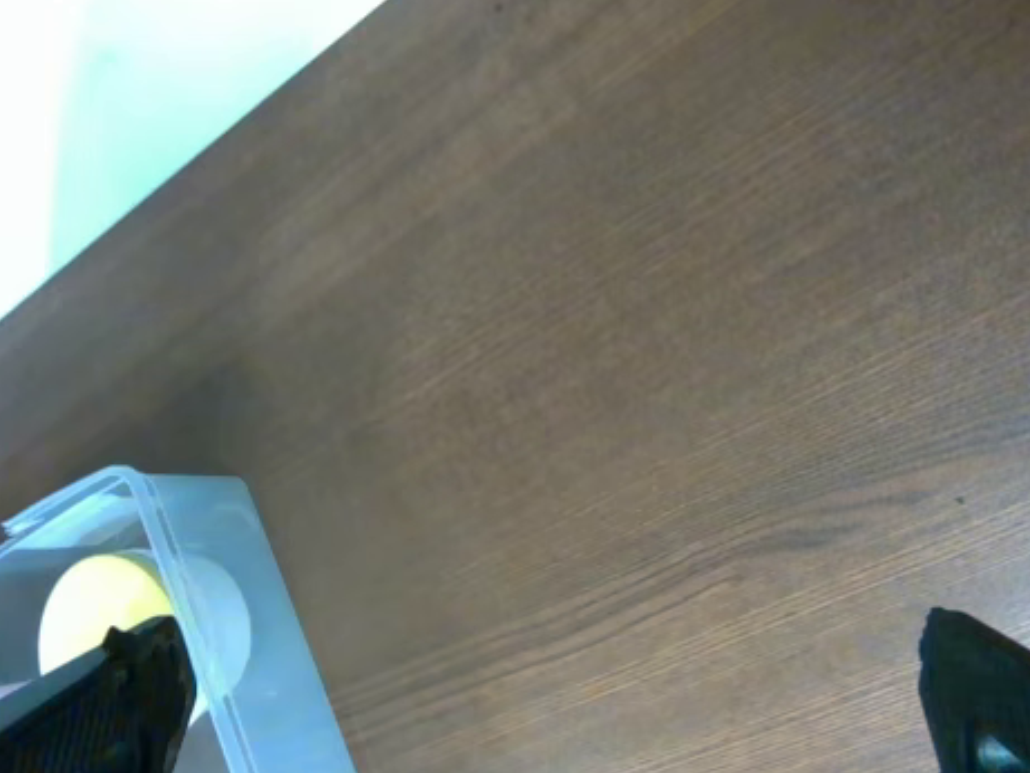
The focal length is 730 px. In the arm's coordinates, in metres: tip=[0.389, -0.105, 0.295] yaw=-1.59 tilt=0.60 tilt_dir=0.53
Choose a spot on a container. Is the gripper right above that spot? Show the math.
Container: at (264, 747)
Spot straight below the gripper: (736, 501)
Gap right in the picture ~ -0.252 m
Gap up in the picture ~ -0.141 m
Picture right, in the arm's axes = (cos(yaw), sin(yaw)) = (cos(-1.59), sin(-1.59)) = (-0.019, -1.000)
Picture up, in the arm's axes = (-sin(yaw), cos(yaw)) = (1.000, -0.019)
Move = gap right * picture right + gap up * picture up = -0.252 * (-0.019, -1.000) + (-0.141) * (1.000, -0.019) = (-0.136, 0.255) m
Goal = tip + move = (0.389, -0.105) + (-0.136, 0.255) = (0.253, 0.150) m
Length of the move = sqrt((-0.136)**2 + 0.255**2) = 0.289 m
Lined up (within 0.02 m)? 0.289 >= 0.02, so no
